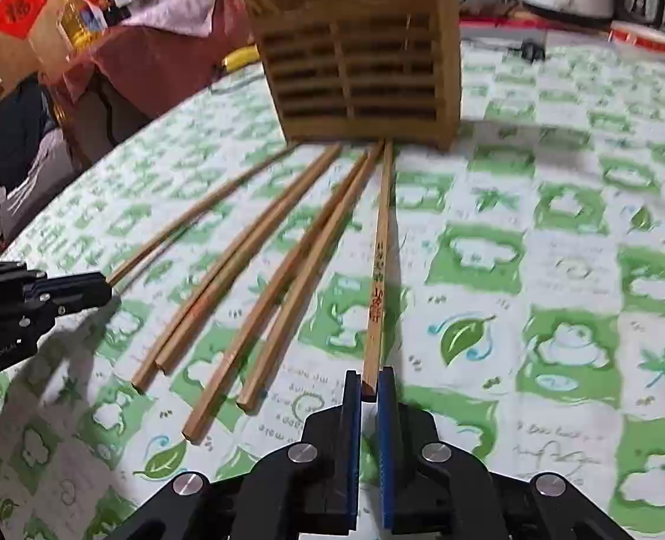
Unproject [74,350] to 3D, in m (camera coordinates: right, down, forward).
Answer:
(-0.170, 0.049, 0.192)

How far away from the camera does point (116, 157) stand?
0.46 meters

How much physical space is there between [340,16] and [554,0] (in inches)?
27.34

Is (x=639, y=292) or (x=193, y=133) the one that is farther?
(x=193, y=133)

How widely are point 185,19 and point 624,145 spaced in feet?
6.10

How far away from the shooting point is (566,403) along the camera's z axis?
0.11 metres

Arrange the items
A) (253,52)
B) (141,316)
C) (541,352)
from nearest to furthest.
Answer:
(541,352)
(141,316)
(253,52)

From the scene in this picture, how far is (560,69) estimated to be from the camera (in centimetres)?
33.9

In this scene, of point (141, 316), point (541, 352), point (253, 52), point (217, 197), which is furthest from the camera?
point (253, 52)

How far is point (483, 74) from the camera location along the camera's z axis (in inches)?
13.82

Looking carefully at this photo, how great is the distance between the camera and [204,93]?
1.905ft

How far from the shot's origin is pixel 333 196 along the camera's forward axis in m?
0.23

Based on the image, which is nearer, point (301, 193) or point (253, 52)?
point (301, 193)

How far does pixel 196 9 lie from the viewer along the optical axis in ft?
4.55

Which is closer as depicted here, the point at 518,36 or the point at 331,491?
the point at 331,491

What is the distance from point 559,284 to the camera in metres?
0.14

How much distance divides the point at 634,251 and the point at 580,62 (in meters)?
0.39

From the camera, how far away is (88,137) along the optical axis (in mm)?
1772

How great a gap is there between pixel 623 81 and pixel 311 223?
421 mm

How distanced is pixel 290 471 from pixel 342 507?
0.52 inches

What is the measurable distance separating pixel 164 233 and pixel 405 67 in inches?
7.98

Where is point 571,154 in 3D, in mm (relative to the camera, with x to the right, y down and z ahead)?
(163, -84, 208)

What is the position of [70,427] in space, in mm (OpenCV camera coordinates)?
(-147, 82, 149)
